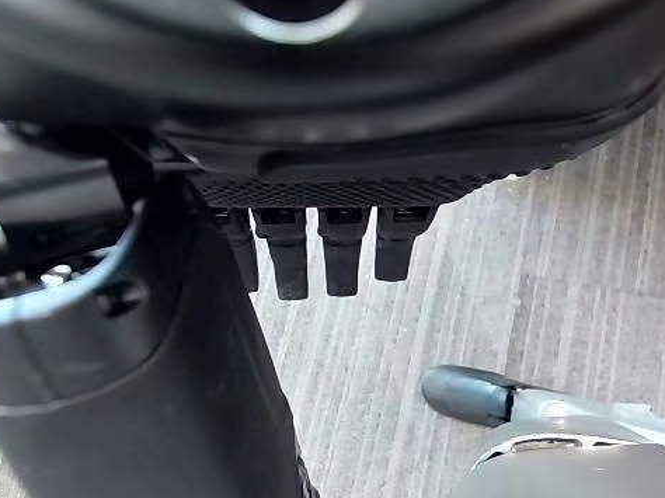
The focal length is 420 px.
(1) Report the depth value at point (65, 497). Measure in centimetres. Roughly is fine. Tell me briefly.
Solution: 6 centimeters or so.
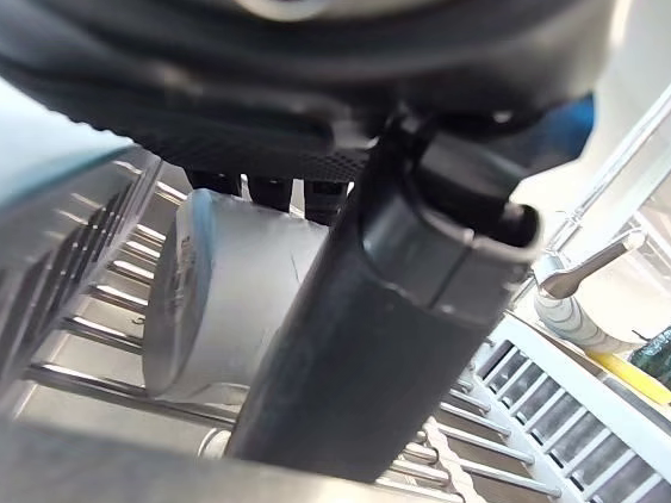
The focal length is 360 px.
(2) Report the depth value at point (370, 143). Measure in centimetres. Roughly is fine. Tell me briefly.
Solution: 6 centimeters or so.
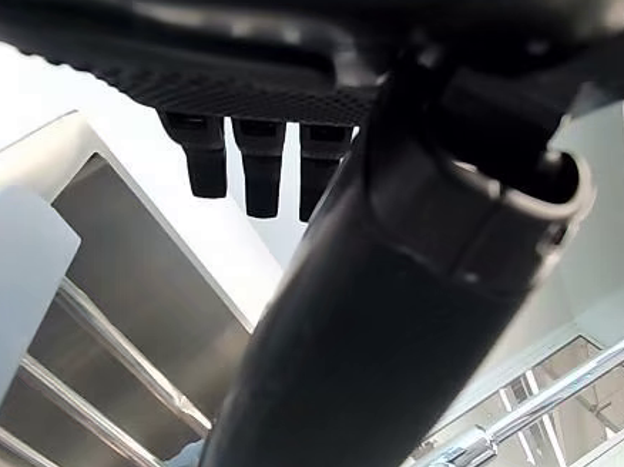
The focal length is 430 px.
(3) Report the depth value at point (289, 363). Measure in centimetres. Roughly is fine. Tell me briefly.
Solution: 7 centimeters or so.
